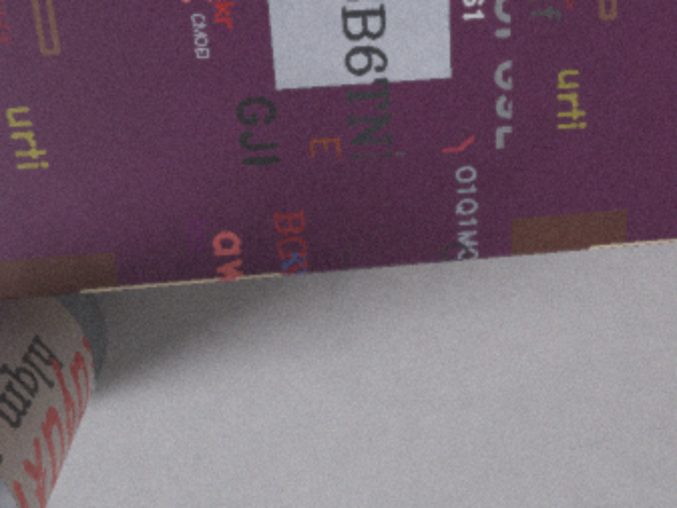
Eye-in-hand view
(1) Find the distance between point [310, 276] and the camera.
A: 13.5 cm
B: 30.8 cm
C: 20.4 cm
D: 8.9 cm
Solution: C
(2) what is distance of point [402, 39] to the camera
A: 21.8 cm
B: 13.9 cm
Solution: B
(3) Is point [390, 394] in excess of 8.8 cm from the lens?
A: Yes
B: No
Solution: A
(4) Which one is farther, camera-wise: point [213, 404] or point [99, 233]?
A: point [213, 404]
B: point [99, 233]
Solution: A
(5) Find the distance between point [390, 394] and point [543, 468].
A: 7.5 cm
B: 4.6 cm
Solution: B
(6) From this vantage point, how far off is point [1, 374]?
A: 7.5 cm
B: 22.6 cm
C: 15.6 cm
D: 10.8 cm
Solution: C
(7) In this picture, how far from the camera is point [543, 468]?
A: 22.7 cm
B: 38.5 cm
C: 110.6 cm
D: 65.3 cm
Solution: A
